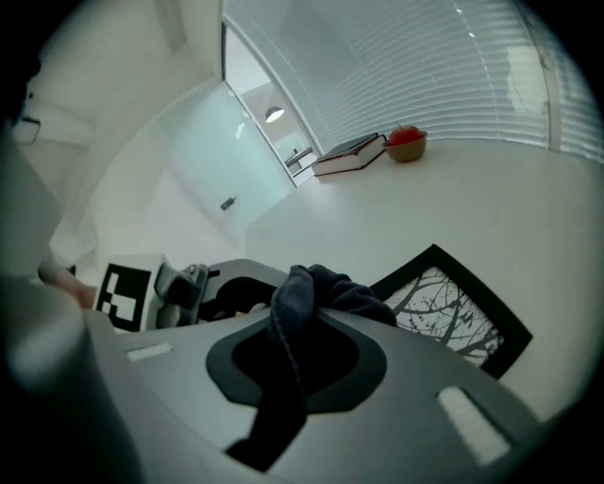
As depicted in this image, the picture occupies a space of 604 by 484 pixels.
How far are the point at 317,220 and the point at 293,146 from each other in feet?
9.05

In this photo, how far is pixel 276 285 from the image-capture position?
0.404ft

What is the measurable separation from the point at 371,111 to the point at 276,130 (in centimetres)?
244.3

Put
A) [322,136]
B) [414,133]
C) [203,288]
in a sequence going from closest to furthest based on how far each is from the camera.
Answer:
[203,288] → [414,133] → [322,136]

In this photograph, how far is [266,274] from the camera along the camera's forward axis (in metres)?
0.13

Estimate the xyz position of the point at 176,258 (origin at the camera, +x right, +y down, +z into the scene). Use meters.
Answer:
(-1.674, 0.287, 1.489)

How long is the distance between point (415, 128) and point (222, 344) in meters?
0.45

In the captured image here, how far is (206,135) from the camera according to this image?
48.40 inches

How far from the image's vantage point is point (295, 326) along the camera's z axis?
0.08m

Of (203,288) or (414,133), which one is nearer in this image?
(203,288)

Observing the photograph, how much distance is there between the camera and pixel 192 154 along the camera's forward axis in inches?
48.78

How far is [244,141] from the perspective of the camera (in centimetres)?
141.9

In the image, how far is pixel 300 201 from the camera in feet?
1.47

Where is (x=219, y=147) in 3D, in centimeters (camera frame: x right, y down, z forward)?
(-97.9, -101.6, 133.8)

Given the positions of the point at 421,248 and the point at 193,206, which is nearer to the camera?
the point at 421,248

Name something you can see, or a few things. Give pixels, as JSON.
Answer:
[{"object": "dark cloth", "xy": [321, 291]}]

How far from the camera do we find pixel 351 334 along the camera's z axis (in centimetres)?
6.6

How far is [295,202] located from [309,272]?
382 mm
